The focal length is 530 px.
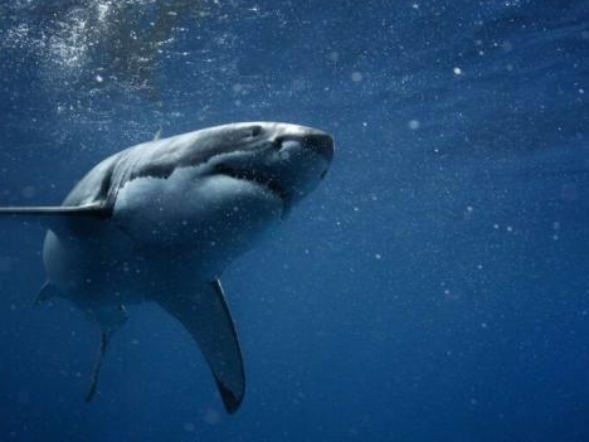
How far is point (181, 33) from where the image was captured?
13.2 meters

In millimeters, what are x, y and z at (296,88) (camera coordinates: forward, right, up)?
(17056, 42, 4309)

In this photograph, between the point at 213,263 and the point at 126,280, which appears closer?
the point at 213,263

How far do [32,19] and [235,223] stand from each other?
1150 cm

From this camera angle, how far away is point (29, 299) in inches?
2192

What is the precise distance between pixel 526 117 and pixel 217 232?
60.1 ft

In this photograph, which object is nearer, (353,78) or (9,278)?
(353,78)

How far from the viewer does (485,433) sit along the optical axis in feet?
174

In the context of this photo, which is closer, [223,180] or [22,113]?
[223,180]

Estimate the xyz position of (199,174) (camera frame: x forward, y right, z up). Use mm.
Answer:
(3137, -576, 282)

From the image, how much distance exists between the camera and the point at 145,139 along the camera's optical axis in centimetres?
2092

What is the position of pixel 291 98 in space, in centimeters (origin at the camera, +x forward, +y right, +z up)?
(1788, -13, 417)

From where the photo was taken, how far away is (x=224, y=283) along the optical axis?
5004 cm

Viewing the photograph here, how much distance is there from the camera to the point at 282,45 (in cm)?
1427

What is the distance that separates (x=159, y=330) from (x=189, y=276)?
69.4 m

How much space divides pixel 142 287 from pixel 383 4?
10.2 meters

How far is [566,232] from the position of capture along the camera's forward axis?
37.0m

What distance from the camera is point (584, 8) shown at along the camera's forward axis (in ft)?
41.5

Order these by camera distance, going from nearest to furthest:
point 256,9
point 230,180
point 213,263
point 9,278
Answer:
point 230,180 < point 213,263 < point 256,9 < point 9,278

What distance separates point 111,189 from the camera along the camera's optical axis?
13.0 ft

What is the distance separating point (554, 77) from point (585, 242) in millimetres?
28717

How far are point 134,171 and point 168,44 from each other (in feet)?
36.6

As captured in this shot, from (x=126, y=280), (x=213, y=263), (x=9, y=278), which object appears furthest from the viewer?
(x=9, y=278)
